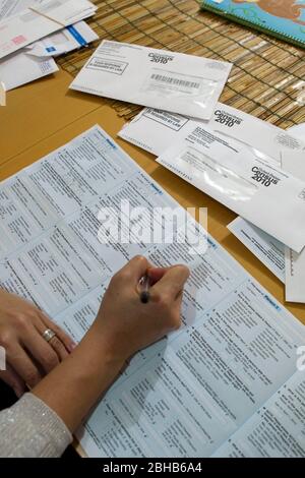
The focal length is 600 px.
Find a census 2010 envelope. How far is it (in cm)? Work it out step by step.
Position in the image: (154, 77)
Opposite edges: (82, 69), (223, 87)
Size in pixels = sqrt((223 - 82)^2 + (87 - 69)^2) = 142 px
Physical size: about 23.0 cm
Distance = focal length * physical size / size in pixels = 600 * 23.0 / 142 = 97.2 cm
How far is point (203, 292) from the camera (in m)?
0.79
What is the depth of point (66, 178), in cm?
89.8
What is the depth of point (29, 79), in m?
1.01
